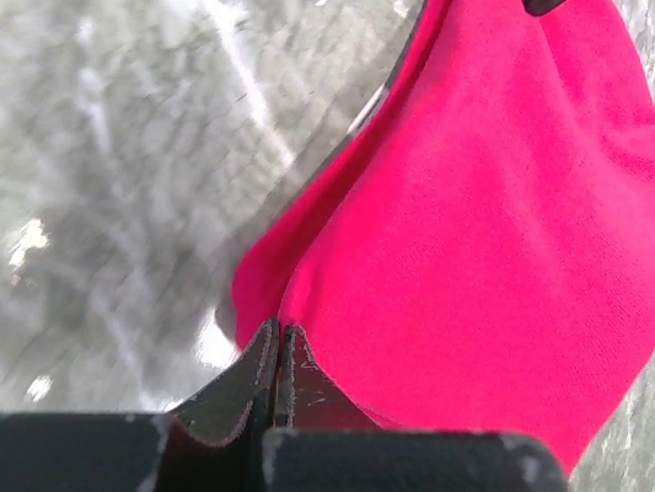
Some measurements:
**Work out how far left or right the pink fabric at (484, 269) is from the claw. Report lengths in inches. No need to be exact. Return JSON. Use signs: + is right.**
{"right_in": 3}

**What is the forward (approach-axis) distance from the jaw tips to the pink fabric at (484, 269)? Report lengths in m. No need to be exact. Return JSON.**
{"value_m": 0.06}

